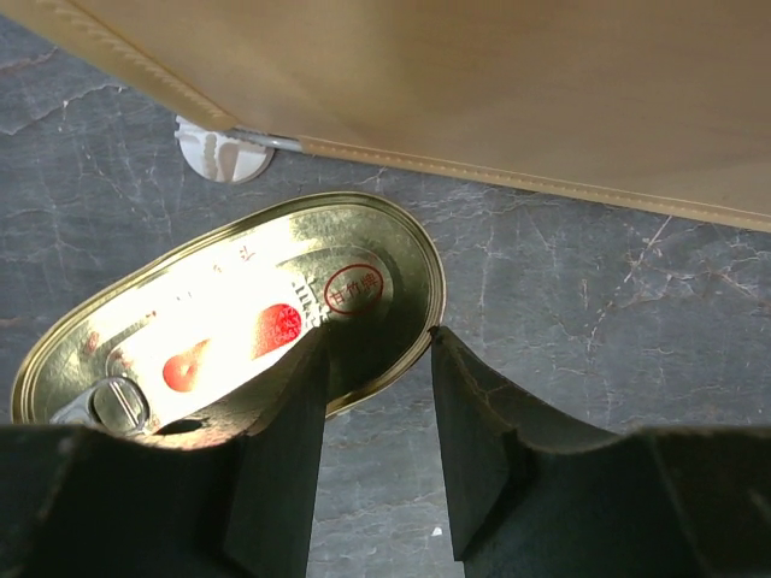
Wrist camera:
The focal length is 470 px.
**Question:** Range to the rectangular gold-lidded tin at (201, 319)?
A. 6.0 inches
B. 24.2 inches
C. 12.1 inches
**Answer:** A

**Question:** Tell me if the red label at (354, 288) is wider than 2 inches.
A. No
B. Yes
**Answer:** A

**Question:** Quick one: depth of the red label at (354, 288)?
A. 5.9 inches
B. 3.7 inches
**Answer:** A

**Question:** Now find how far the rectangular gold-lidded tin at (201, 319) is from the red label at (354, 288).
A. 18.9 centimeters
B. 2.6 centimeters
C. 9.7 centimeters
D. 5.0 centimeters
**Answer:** D

